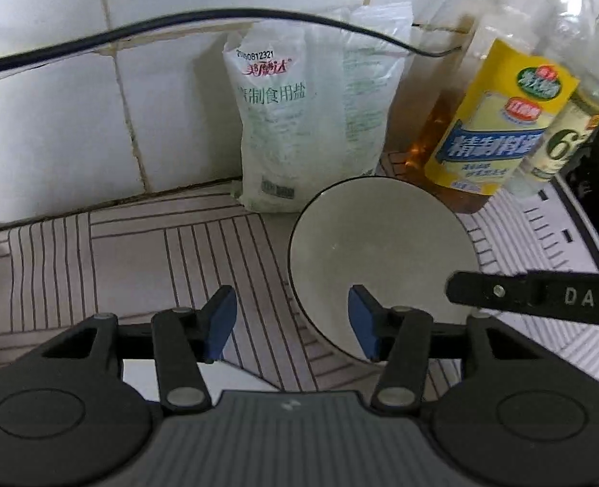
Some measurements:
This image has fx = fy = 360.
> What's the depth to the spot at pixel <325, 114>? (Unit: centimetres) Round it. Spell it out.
nineteen centimetres
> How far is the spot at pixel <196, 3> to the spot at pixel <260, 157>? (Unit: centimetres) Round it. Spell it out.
ten centimetres
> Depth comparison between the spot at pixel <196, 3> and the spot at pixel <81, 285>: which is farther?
the spot at pixel <81, 285>
